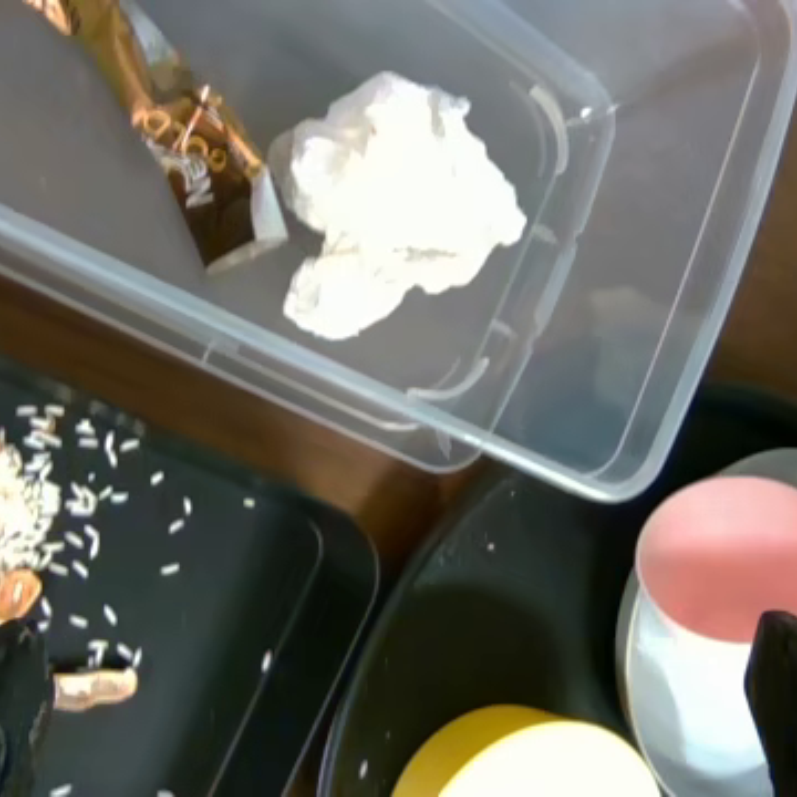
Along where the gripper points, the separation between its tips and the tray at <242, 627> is 14 centimetres.
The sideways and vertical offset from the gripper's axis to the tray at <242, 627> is 6 centimetres to the left and 13 centimetres down.
